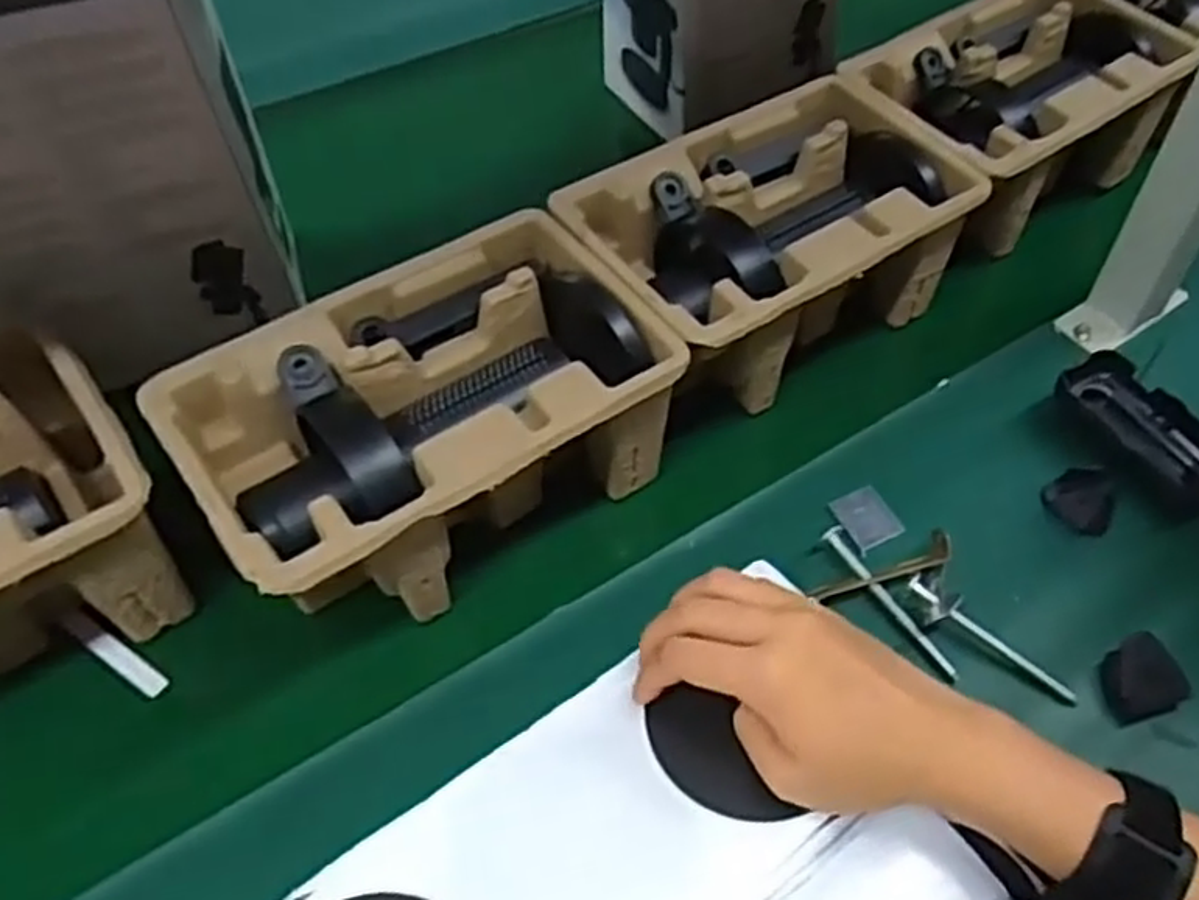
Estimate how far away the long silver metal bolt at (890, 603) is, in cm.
51.5
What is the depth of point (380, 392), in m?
0.452
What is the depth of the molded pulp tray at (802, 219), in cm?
59.4
